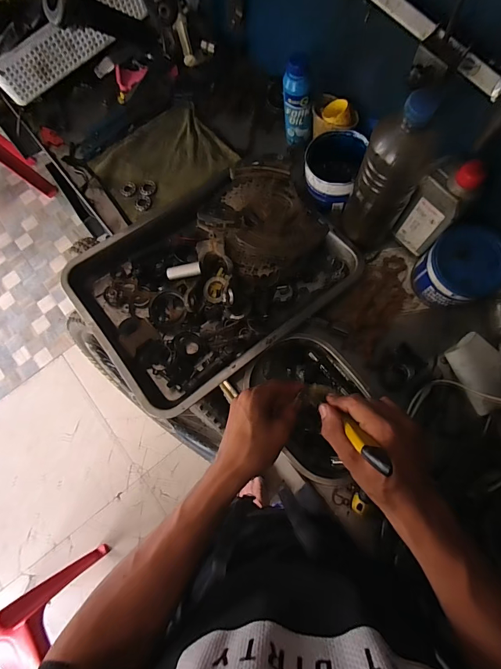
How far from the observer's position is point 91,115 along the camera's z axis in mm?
706

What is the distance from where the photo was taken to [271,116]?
675 millimetres

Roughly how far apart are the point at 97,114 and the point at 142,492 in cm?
118.2

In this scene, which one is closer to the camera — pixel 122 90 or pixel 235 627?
pixel 235 627

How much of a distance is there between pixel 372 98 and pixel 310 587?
0.639m

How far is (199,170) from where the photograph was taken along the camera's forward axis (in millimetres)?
662

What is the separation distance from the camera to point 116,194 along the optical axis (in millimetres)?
656

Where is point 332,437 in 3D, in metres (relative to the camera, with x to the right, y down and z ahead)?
(0.087, 0.109, 0.383)

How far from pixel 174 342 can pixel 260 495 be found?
2.956ft

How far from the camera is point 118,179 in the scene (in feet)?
2.184

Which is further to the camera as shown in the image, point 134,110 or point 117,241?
point 134,110

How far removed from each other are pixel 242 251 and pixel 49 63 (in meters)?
0.479

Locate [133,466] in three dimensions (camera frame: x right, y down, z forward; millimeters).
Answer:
(-440, 497, 1355)

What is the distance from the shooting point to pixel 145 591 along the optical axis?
0.342m

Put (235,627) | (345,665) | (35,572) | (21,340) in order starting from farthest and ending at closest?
(21,340) > (35,572) > (235,627) > (345,665)

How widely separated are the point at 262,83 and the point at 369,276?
0.430m

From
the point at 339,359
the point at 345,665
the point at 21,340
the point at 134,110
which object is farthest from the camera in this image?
the point at 21,340

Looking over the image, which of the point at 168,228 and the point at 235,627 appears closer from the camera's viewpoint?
the point at 235,627

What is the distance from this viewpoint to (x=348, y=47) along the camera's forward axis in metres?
0.523

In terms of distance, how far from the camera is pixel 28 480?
135.6 centimetres

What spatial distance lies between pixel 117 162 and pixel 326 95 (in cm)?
38.9

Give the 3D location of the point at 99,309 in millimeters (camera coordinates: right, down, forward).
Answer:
(-244, -41, 583)

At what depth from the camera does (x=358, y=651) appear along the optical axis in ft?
0.874
